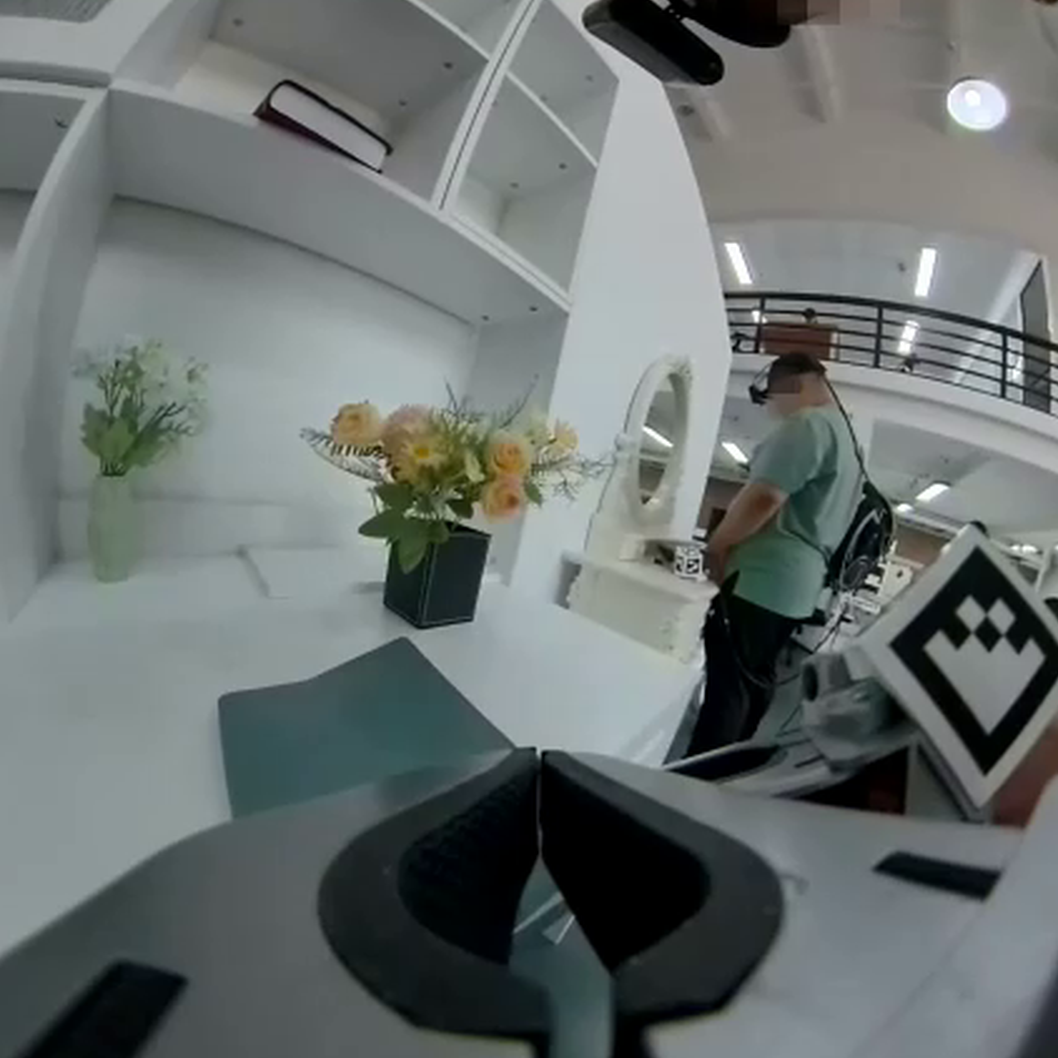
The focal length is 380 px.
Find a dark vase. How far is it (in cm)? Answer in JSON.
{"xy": [434, 592], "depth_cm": 42.7}
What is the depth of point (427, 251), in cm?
45.5
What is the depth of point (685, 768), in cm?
16.5
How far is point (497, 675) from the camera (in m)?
0.373
